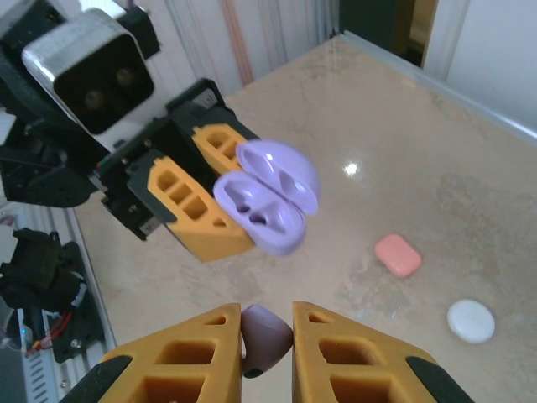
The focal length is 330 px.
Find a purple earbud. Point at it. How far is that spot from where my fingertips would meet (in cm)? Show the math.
Where the fingertips would meet: at (268, 318), depth: about 9.4 cm
Purple earbud: at (267, 337), depth: about 8.5 cm
Ahead = object depth - fingertip depth = 8.5 - 9.4 = -0.9 cm
Right of the fingertips: about -0.1 cm
Down from the fingertips: about 0.2 cm
Total distance = sqrt(ahead^2 + right^2 + down^2) = sqrt((-0.9)^2 + (-0.1)^2 + 0.2^2) = 0.9 cm
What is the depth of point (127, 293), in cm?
51.6
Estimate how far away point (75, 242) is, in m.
0.587
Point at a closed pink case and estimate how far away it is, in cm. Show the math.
Position in the image: (397, 254)
Opposite edges: (382, 238), (413, 271)
Size in the image = sqrt((413 - 382)^2 + (271 - 238)^2) = 45 px
Actual size: about 5.9 cm
Distance = focal length * actual size / size in the image = 330 * 5.9 / 45 = 43.3 cm
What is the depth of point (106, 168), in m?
0.181
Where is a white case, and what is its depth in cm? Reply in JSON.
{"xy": [471, 321], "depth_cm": 38.8}
